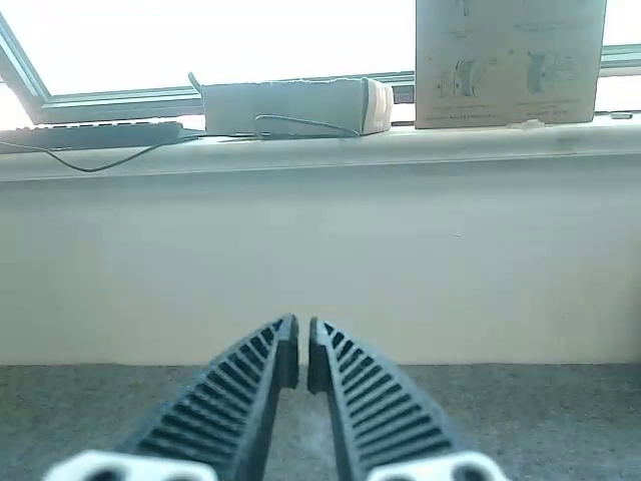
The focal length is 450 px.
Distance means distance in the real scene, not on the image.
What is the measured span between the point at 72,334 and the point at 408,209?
1.440ft

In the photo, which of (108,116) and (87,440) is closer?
(87,440)

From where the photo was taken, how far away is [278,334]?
11.4cm

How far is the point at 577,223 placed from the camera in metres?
0.490

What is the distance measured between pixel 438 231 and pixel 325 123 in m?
0.172

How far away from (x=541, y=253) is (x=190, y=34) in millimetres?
704

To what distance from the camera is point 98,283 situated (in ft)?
1.777

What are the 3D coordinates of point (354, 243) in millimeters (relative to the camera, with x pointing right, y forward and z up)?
(25, 510, -2)

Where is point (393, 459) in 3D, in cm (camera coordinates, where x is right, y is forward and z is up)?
(1.0, 7.8, -3.7)

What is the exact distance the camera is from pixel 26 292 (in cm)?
55.3

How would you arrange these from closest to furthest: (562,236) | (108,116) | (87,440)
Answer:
(87,440)
(562,236)
(108,116)

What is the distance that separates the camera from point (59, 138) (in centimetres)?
46.3

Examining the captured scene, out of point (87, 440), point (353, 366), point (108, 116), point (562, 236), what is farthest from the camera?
point (108, 116)

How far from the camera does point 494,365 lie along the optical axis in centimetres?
52.7

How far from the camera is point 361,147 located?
467mm

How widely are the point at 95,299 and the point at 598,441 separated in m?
0.552

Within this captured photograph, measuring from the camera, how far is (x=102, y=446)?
42.6cm

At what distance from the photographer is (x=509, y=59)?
534 mm

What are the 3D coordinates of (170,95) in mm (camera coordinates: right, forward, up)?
(-310, 872, 279)

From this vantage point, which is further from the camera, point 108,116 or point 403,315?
point 108,116

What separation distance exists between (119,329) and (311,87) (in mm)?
370

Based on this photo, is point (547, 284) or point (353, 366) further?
point (547, 284)

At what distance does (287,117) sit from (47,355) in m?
0.429
